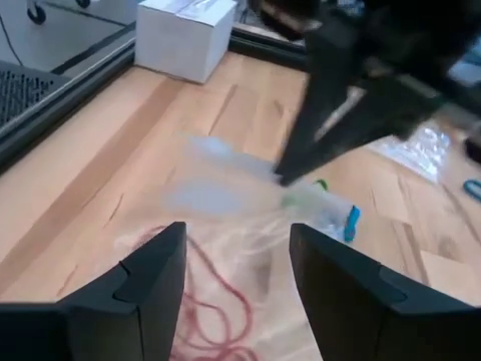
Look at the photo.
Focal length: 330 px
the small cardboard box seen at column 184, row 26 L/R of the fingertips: left
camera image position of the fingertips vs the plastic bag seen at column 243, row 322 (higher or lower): higher
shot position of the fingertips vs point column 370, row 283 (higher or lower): higher
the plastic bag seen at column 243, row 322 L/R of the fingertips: right
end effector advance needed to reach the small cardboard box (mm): 352
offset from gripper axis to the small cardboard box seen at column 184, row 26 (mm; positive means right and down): (-44, -102)
